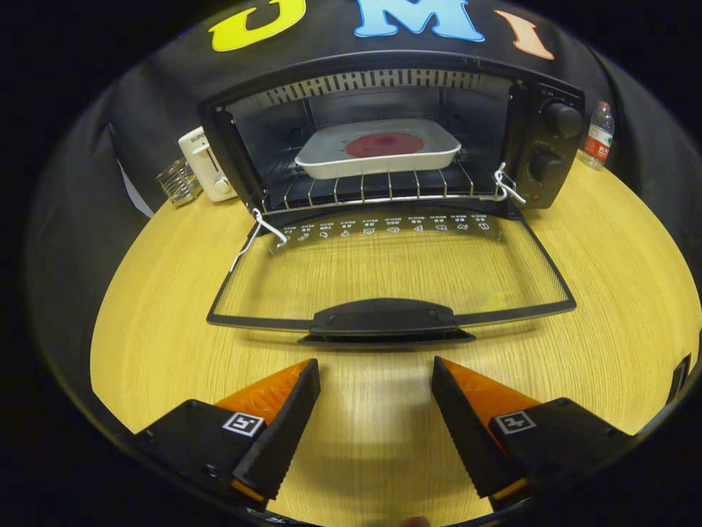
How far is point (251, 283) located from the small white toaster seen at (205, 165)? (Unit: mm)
209 mm.
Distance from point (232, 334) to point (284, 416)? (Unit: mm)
116 mm.
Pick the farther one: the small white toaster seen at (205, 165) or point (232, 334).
The small white toaster seen at (205, 165).
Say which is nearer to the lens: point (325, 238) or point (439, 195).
Point (439, 195).
